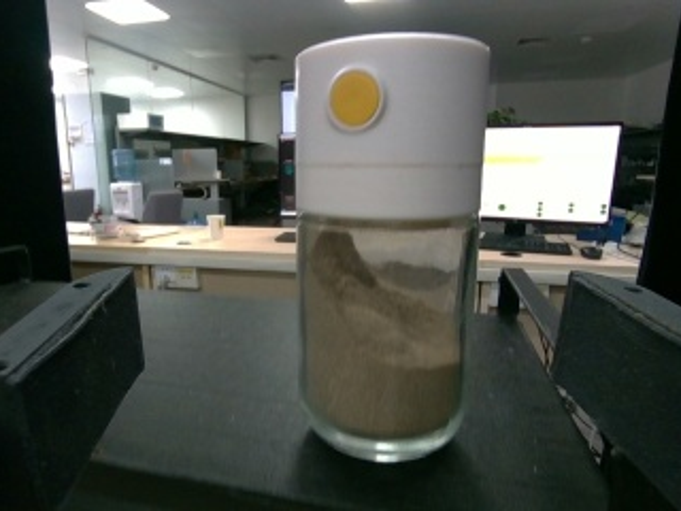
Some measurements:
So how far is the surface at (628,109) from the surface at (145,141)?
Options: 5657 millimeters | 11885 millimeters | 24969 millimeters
5657 millimeters
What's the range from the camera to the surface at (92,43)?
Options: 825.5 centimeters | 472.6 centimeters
472.6 centimeters
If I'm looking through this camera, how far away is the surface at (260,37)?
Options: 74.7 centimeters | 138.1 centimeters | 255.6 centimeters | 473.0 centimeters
473.0 centimeters
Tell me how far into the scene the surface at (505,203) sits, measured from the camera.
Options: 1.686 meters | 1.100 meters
1.686 meters
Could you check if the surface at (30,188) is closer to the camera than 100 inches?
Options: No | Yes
Yes
